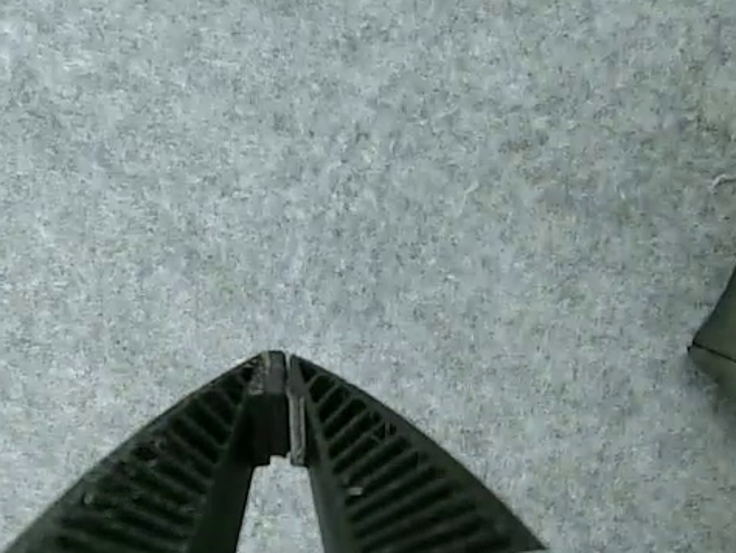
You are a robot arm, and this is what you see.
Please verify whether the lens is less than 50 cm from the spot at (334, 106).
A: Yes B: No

A

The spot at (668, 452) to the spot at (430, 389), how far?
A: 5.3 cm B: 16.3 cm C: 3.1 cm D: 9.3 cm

D

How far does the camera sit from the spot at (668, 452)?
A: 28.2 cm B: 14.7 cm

A

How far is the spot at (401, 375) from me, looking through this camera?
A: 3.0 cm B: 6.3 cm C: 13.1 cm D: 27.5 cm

D

